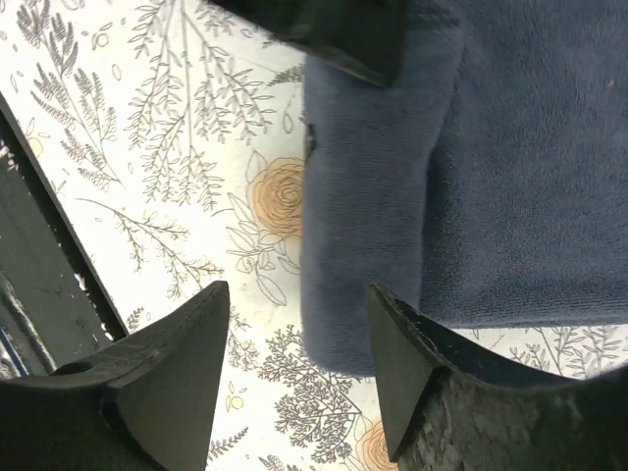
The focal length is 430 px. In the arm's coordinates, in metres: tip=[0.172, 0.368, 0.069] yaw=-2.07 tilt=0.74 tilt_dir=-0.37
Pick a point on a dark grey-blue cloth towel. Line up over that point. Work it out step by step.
Dark grey-blue cloth towel: at (507, 177)
Where the gripper would land: (305, 273)
Error right in the picture: about 0.087 m
Error up in the picture: about 0.039 m
Picture right, in the arm's axes = (cos(yaw), sin(yaw)) = (cos(-2.07), sin(-2.07)) = (-0.479, -0.878)
Picture up, in the arm's axes = (-sin(yaw), cos(yaw)) = (0.878, -0.479)
Move = error right * picture right + error up * picture up = 0.087 * (-0.479, -0.878) + 0.039 * (0.878, -0.479) = (-0.007, -0.095) m
Target = tip + move = (0.172, 0.368) + (-0.007, -0.095) = (0.165, 0.273) m
Length of the move = sqrt((-0.007)^2 + (-0.095)^2) = 0.095 m
Lined up before the move (within 0.02 m)? 0.095 >= 0.02, so no
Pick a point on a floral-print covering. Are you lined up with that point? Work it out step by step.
Floral-print covering: at (152, 87)
Where the gripper would land: (305, 273)
Error right in the picture: about -0.080 m
Error up in the picture: about 0.083 m
Picture right, in the arm's axes = (cos(yaw), sin(yaw)) = (cos(-2.07), sin(-2.07)) = (-0.479, -0.878)
Picture up, in the arm's axes = (-sin(yaw), cos(yaw)) = (0.878, -0.479)
Move = error right * picture right + error up * picture up = -0.080 * (-0.479, -0.878) + 0.083 * (0.878, -0.479) = (0.111, 0.030) m
Target = tip + move = (0.172, 0.368) + (0.111, 0.030) = (0.283, 0.398) m
Length of the move = sqrt(0.111^2 + 0.030^2) = 0.115 m
Lined up (within 0.02 m)? 0.115 >= 0.02, so no
